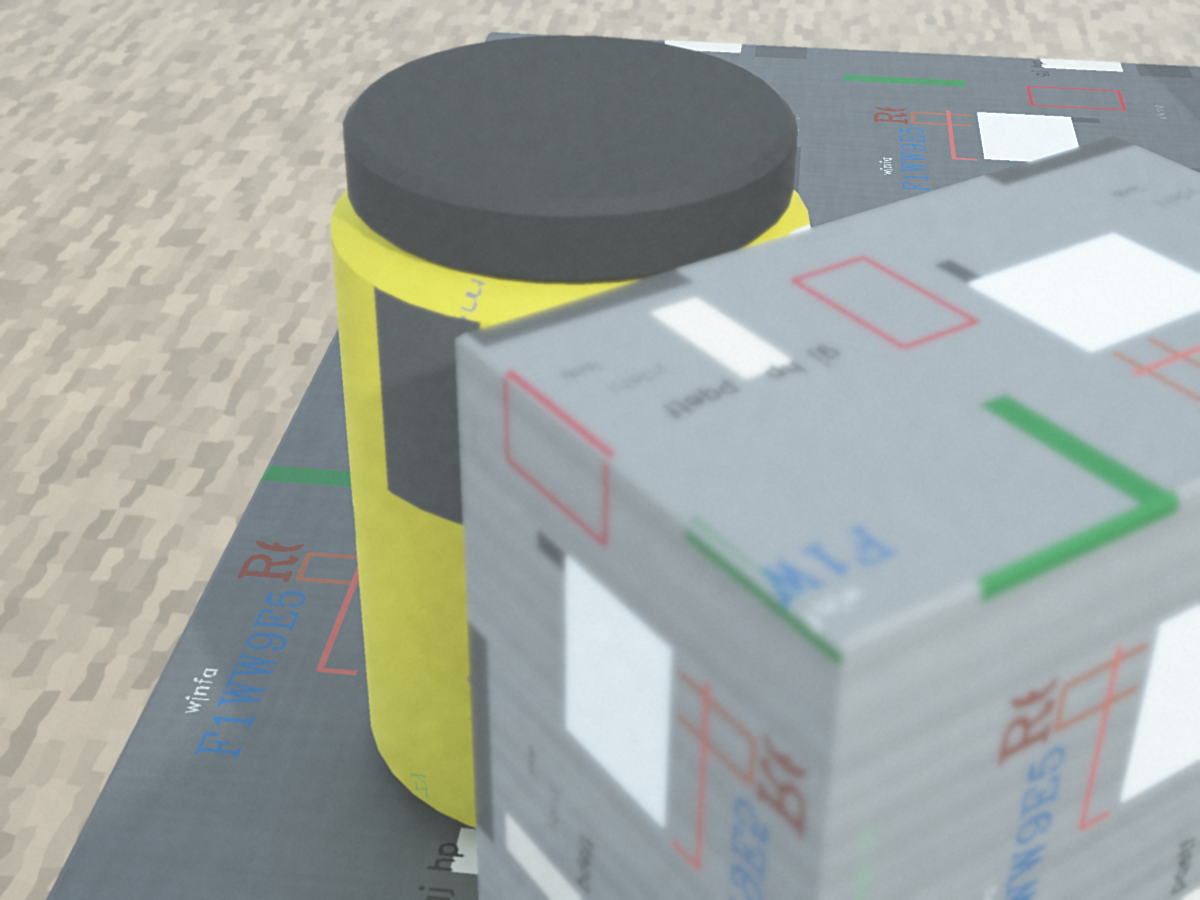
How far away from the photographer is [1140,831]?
7.15 inches

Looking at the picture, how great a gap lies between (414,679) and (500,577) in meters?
0.15

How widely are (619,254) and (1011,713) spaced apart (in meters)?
0.14

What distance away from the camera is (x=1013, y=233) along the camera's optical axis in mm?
199

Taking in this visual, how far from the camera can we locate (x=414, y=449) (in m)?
0.30

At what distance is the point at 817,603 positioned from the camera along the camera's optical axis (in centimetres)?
14.1

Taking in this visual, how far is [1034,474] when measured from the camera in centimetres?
15.7

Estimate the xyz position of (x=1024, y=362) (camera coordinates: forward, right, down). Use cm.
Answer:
(17.4, 4.2, -0.9)

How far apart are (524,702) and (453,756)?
0.15 m

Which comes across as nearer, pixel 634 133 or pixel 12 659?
pixel 634 133

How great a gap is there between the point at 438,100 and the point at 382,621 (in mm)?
98

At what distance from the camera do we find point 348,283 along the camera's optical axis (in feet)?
0.98

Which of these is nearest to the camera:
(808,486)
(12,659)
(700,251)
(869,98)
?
(808,486)

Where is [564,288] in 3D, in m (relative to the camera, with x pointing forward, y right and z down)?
(0.281, -0.006, -0.026)

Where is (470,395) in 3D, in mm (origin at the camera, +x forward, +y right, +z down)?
(180, -13, -6)

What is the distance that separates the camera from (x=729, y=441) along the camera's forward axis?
16.2 centimetres

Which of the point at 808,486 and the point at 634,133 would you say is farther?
the point at 634,133

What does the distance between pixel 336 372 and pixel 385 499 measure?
0.19m

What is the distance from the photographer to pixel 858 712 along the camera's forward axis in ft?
0.47

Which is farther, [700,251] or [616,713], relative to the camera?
[700,251]

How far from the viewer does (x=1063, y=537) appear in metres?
0.15

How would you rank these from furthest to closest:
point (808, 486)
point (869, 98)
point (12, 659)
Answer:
point (12, 659), point (869, 98), point (808, 486)

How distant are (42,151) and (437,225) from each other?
9.573 feet
